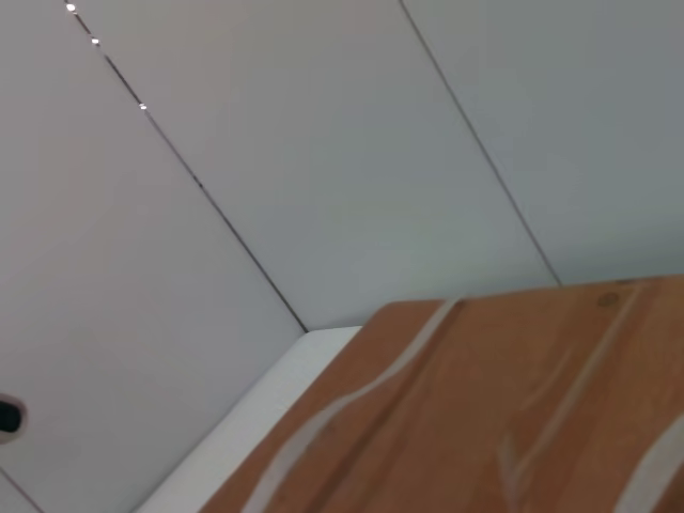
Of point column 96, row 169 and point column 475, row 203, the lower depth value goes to point column 475, row 203.
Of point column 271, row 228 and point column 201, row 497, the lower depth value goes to point column 201, row 497.
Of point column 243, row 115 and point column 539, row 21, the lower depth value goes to point column 539, row 21.
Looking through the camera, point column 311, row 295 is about 96.8 cm away.
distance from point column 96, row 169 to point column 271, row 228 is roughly 24.1 cm
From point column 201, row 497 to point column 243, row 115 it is 46.7 cm.
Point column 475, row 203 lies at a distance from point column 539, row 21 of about 20.2 cm.
